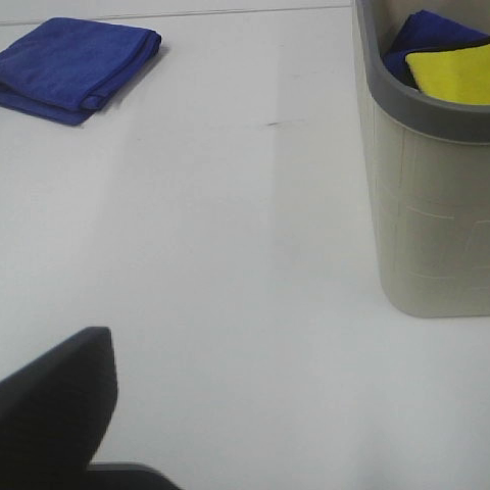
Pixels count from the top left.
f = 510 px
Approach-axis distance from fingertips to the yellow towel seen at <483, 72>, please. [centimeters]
Approx. 37.8 centimeters.
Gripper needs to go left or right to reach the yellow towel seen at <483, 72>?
Right, that's it.
